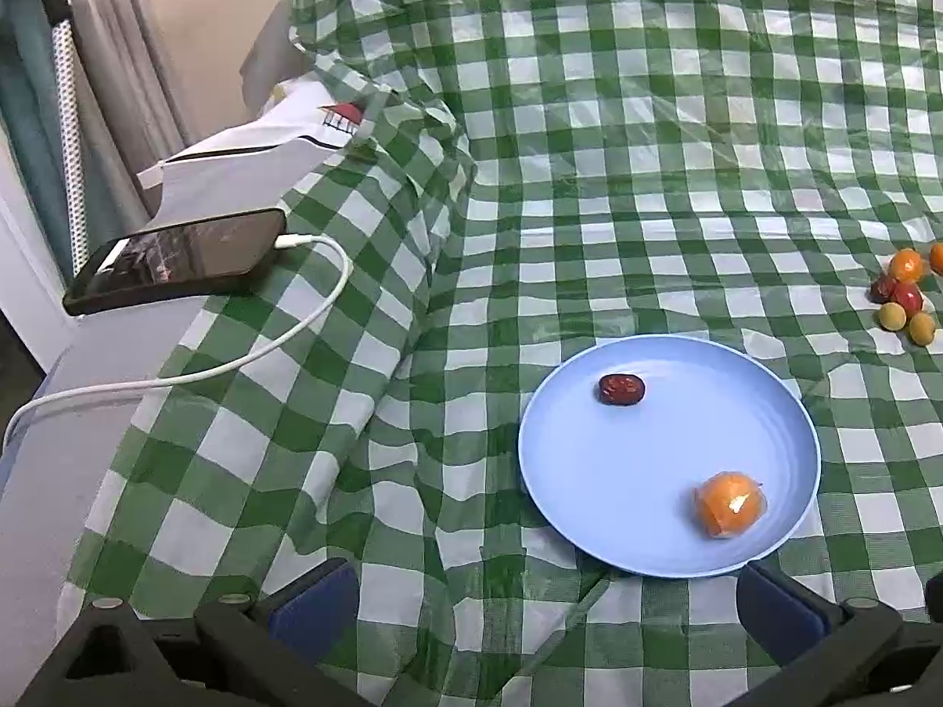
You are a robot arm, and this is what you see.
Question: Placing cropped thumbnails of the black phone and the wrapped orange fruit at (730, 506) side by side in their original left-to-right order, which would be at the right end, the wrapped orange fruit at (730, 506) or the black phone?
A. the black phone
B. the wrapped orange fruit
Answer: B

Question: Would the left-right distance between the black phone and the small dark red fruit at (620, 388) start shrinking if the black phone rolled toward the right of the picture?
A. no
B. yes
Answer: B

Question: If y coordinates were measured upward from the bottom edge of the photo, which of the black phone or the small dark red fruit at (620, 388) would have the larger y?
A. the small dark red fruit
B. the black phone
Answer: B

